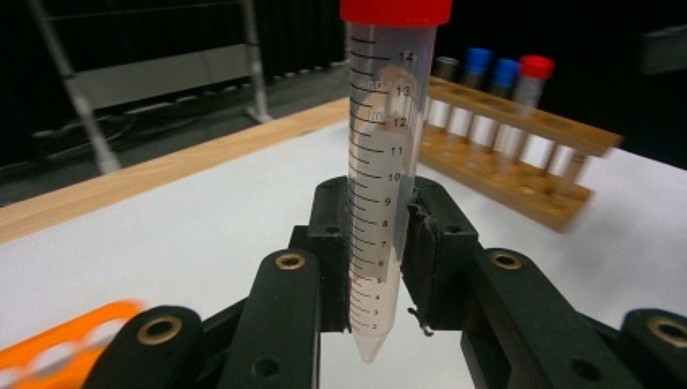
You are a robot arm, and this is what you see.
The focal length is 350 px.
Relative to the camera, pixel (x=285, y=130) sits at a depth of 19.8 in.
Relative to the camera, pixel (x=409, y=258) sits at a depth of 3.5 in.
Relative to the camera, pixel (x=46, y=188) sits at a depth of 54.2 in.
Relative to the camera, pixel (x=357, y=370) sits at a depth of 8.3 in.
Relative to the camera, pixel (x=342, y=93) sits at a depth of 89.3 in.
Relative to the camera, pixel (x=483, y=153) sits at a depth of 15.5 in.
